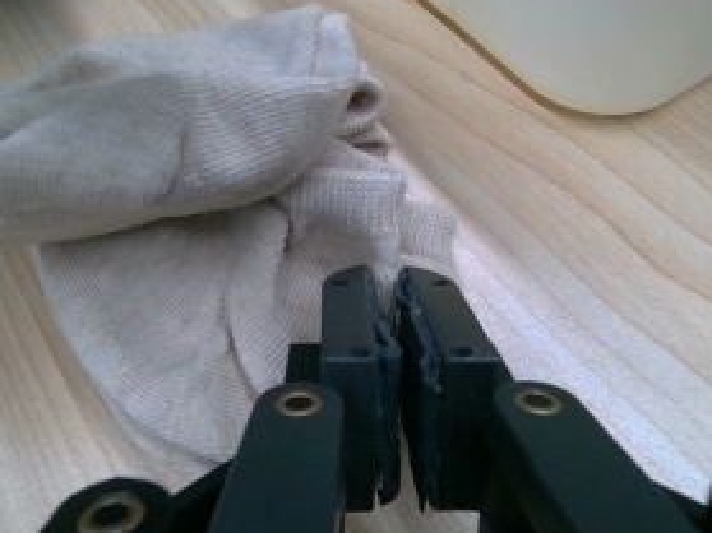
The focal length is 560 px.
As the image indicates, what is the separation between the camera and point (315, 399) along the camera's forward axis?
0.212 feet

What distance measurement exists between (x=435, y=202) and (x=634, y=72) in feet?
0.174

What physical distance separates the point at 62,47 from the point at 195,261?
3.99 inches

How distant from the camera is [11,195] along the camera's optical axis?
3.39 inches

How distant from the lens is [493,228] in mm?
130

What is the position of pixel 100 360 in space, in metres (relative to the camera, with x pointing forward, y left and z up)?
(0.097, 0.046, -0.017)

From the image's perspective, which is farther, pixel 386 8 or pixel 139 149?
pixel 386 8

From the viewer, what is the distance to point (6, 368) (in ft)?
0.367

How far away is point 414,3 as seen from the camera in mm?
170

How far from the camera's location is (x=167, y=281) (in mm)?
104

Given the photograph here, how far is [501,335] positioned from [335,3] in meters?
0.115

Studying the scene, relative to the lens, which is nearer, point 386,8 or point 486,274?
point 486,274

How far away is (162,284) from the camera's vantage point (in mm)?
103

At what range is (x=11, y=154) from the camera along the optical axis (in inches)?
3.34

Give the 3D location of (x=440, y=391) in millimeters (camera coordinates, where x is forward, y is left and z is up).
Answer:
(71, -11, -16)

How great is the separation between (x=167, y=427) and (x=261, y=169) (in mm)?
46

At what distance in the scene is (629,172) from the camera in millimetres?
139

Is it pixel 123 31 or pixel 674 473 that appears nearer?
pixel 674 473

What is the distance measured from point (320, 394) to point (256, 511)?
0.059ft

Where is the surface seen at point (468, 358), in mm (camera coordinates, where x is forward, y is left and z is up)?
(71, -14, -12)

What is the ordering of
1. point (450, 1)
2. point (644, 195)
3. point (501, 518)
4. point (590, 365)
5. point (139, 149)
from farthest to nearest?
1. point (450, 1)
2. point (644, 195)
3. point (590, 365)
4. point (139, 149)
5. point (501, 518)

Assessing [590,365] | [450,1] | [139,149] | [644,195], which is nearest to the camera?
[139,149]

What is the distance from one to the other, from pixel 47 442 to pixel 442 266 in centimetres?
8.6
